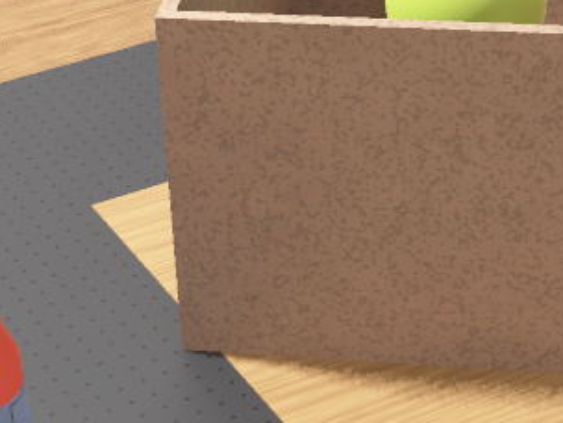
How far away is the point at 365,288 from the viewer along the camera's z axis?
30.29 inches

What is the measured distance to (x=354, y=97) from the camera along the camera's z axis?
719 mm

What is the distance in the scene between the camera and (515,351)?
30.53 inches

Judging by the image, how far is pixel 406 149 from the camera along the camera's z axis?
2.389ft

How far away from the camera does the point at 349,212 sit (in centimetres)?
74.9

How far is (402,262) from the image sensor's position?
29.88 inches

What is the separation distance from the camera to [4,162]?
37.64 inches

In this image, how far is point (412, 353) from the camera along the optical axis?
785 millimetres

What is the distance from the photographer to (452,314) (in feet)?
2.526
